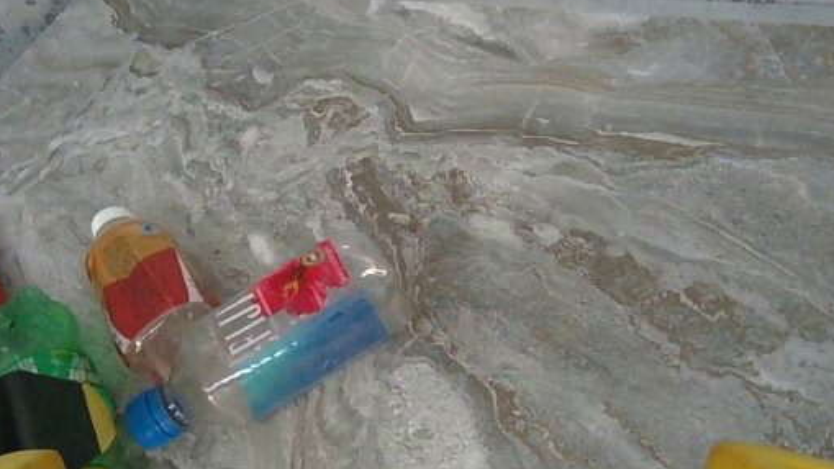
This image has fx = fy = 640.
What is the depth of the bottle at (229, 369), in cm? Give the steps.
Real span ≈ 16.2 cm
Edges: (132, 432), (391, 266)
Span in the image = sqrt((391 - 132)^2 + (432 - 266)^2) = 308 px
Distance = focal length * real span / span in the image = 640 * 16.2 / 308 = 33.7 cm
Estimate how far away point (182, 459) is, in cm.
36.1
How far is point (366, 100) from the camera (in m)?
0.481
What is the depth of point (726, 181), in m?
0.355
